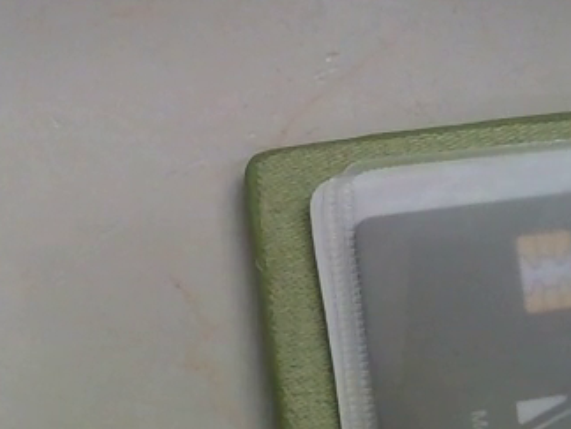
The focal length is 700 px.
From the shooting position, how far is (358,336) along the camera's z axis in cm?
10.1

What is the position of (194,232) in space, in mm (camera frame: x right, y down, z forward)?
(-13, 3, 98)

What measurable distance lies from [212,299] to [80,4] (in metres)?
0.046

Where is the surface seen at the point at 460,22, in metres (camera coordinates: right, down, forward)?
(0.027, -0.029, 0.111)

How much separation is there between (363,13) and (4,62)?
53mm

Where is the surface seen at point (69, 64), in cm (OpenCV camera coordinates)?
(-3.1, -2.1, 9.7)

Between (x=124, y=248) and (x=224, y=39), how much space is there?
34 millimetres

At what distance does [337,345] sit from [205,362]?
0.019 metres

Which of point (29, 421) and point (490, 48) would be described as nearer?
point (29, 421)

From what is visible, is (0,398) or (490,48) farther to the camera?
(490,48)

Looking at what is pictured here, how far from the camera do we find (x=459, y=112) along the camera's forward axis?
11.0 cm

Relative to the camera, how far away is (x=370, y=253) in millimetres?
102

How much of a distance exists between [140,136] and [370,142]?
33 millimetres

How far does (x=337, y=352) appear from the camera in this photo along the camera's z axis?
0.319 ft

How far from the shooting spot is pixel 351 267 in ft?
0.332

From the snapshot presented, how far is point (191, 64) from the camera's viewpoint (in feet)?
0.330

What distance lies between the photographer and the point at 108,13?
9.9 centimetres

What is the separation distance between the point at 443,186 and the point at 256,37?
1.38 inches

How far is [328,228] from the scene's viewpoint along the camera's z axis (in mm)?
101

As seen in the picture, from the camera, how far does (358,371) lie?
0.100 metres
